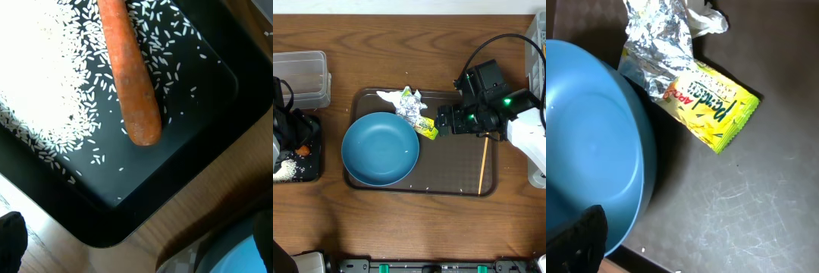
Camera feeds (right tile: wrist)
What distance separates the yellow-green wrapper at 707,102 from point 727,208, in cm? 9.6
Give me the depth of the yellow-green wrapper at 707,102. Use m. 0.211
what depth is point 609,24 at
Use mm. 257
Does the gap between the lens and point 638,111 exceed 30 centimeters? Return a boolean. false
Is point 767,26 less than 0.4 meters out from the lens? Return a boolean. true
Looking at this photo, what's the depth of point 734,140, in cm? 20.8
